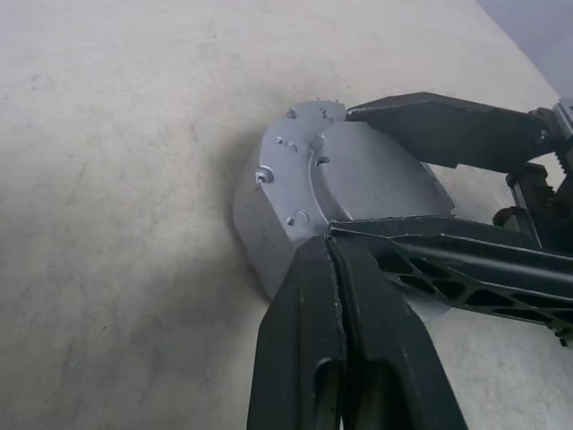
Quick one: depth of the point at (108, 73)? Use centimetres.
13.4
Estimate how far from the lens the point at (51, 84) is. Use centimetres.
12.1
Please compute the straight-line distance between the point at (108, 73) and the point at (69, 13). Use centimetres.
3.3
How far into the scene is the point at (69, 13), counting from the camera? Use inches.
5.5
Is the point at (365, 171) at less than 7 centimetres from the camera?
Nope
